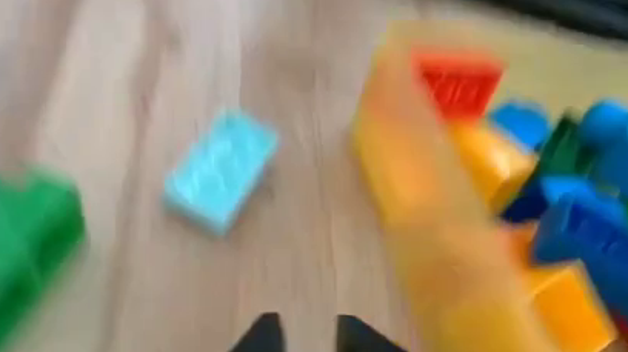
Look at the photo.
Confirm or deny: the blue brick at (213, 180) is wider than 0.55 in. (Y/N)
Y.
